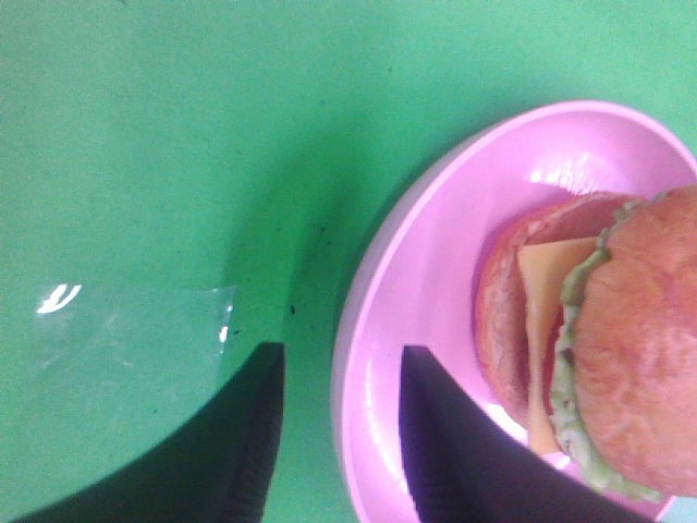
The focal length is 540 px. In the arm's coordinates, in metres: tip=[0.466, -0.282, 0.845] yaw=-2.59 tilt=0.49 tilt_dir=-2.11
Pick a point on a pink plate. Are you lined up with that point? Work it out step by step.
Pink plate: at (412, 289)
Where the gripper would land: (252, 317)
Gap right in the picture: about 0.060 m
Gap up in the picture: about 0.006 m
Picture right, in the arm's axes = (cos(yaw), sin(yaw)) = (cos(-2.59), sin(-2.59)) = (-0.852, -0.524)
Picture up, in the arm's axes = (-sin(yaw), cos(yaw)) = (0.524, -0.852)
Move = gap right * picture right + gap up * picture up = 0.060 * (-0.852, -0.524) + 0.006 * (0.524, -0.852) = (-0.048, -0.037) m
Target = tip + move = (0.466, -0.282) + (-0.048, -0.037) = (0.418, -0.319) m
Distance to move = sqrt((-0.048)^2 + (-0.037)^2) = 0.061 m
Lined up (within 0.02 m)? 0.061 >= 0.02, so no
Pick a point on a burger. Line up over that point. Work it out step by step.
Burger: at (586, 304)
Where the gripper would land: (252, 317)
Gap right in the picture: about 0.090 m
Gap up in the picture: about 0.011 m
Picture right, in the arm's axes = (cos(yaw), sin(yaw)) = (cos(-2.59), sin(-2.59)) = (-0.852, -0.524)
Picture up, in the arm's axes = (-sin(yaw), cos(yaw)) = (0.524, -0.852)
Move = gap right * picture right + gap up * picture up = 0.090 * (-0.852, -0.524) + 0.011 * (0.524, -0.852) = (-0.071, -0.057) m
Target = tip + move = (0.466, -0.282) + (-0.071, -0.057) = (0.395, -0.339) m
Distance to move = sqrt((-0.071)^2 + (-0.057)^2) = 0.091 m
Lined up already (within 0.02 m)? 0.091 >= 0.02, so no
